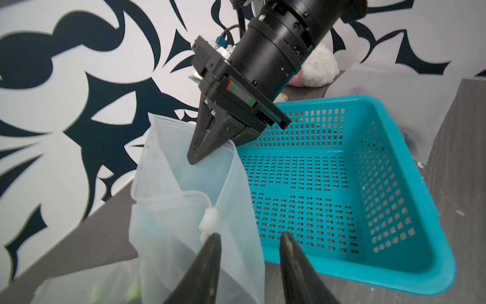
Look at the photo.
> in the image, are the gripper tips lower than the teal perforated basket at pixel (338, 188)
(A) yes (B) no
A
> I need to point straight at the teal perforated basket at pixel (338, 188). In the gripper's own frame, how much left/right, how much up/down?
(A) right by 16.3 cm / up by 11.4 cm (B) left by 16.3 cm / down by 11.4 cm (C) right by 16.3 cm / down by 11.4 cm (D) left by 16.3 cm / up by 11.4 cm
C
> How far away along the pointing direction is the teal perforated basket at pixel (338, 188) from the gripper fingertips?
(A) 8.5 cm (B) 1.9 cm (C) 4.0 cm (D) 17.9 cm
D
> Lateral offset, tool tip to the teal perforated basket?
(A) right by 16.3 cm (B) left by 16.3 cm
A
